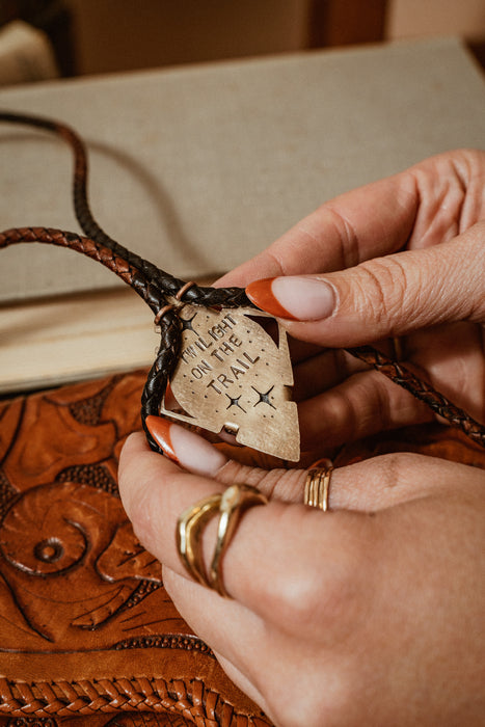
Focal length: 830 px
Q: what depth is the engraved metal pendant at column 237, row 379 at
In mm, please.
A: 175
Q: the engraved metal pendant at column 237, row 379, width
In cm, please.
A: 2.8
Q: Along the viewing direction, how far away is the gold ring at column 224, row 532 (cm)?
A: 14.7
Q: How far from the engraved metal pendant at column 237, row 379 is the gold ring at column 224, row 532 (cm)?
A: 3.9
